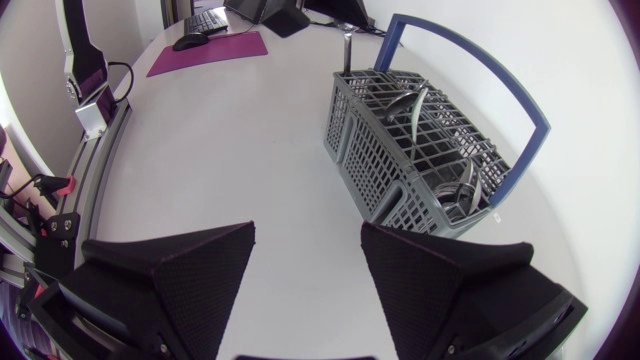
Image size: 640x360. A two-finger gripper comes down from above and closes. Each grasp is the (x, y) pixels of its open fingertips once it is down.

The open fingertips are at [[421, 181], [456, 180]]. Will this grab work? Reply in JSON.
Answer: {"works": false, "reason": "finger_hits_object"}

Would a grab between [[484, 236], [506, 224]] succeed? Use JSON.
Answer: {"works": false, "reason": "misses"}

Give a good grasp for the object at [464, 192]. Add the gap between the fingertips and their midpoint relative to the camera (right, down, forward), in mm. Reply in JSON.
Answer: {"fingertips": [[456, 162], [470, 220]], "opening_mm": 58, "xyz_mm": [122, 16, 152]}

